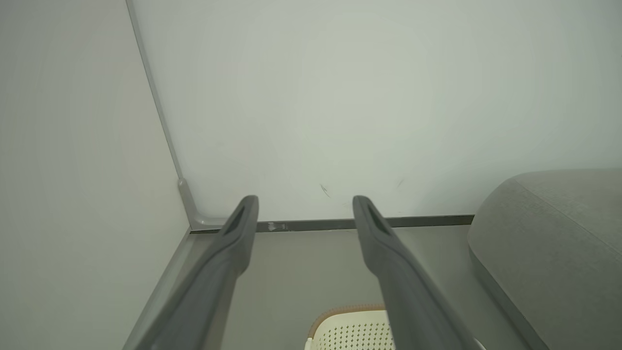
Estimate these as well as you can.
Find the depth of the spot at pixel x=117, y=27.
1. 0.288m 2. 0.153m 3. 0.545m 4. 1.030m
3.
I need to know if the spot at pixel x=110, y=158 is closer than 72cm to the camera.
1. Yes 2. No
1.
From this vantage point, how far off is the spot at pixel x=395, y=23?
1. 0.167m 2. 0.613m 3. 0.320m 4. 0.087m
2.
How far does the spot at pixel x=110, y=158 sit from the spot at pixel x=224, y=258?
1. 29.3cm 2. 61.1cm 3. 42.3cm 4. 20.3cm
2.
